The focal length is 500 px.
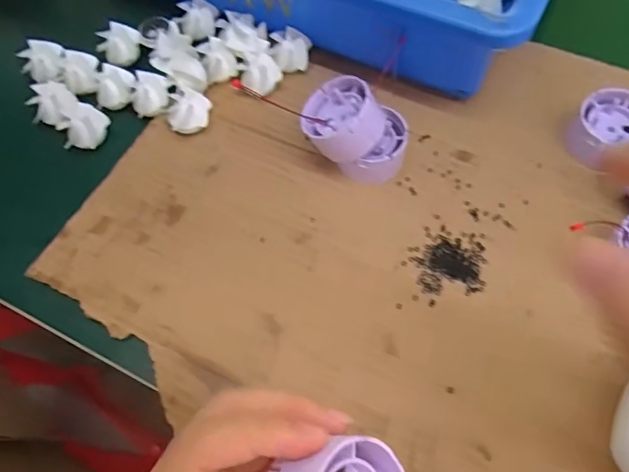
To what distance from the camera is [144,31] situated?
14.96 inches

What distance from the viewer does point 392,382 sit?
0.899 feet

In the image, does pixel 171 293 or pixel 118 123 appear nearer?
pixel 171 293

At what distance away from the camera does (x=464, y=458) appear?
25.2cm

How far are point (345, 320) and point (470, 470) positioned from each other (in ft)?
0.327

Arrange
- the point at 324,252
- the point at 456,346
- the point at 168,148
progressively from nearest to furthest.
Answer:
the point at 456,346 < the point at 324,252 < the point at 168,148

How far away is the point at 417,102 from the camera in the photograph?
0.359 metres

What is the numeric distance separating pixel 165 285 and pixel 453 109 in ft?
0.755

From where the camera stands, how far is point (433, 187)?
32.7 centimetres

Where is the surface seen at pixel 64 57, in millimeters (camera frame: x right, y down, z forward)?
(-188, -134, 374)

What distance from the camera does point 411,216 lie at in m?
0.319

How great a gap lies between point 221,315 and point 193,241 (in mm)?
54

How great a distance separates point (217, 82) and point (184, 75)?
26 mm

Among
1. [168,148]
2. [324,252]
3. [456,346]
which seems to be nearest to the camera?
[456,346]

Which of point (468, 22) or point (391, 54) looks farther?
point (391, 54)

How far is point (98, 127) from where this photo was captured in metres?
0.348

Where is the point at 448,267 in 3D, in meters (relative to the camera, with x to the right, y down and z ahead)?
(0.081, 0.019, 0.301)

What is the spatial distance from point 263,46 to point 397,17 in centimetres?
10.5

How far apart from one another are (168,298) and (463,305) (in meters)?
0.175

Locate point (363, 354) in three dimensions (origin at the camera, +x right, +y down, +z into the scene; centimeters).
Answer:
(2.7, 6.7, 28.2)

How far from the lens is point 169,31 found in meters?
0.379

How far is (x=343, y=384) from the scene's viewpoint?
273mm
